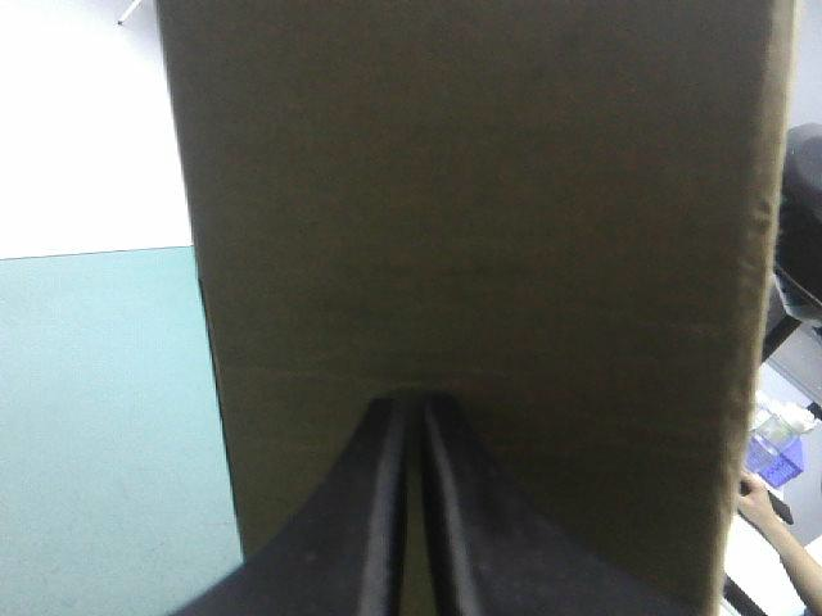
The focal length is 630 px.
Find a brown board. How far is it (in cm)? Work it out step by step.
Location: (475, 218)
Edges: (207, 306), (762, 306)
Size in pixels = 762 - 207 = 555 px
Actual size ~ 9.5 cm
Distance = focal length * actual size / size in pixels = 630 * 9.5 / 555 = 10.8 cm
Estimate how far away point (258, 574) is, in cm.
6.6
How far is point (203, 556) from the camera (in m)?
0.498
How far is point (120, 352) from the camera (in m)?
0.605
